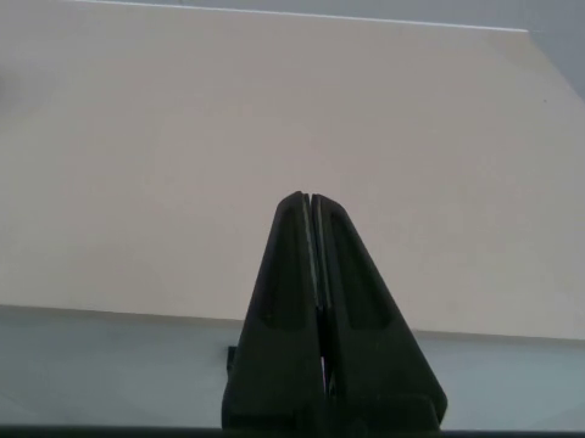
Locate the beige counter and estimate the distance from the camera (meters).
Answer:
(256,134), 0.449 meters

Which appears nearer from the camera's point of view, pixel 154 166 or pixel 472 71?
pixel 154 166

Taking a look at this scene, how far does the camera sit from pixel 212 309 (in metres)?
0.32

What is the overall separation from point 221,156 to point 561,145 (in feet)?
1.30

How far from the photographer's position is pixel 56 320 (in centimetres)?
31.4

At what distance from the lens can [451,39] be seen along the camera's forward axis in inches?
24.78

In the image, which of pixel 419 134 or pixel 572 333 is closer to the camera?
pixel 572 333

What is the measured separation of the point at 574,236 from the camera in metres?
0.39

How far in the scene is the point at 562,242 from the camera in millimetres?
387

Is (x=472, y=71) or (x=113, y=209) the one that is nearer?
(x=113, y=209)

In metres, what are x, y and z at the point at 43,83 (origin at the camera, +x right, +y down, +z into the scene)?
(-0.303, -0.165, 0.473)

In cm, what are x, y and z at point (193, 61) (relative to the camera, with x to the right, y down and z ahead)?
(-13.3, -21.1, 52.9)

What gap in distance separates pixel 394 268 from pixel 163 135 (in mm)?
277

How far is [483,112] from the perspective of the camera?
20.09 inches

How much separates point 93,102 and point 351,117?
30.4 cm

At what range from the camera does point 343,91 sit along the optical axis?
0.52 m

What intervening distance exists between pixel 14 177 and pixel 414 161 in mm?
409

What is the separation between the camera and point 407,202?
15.87 inches
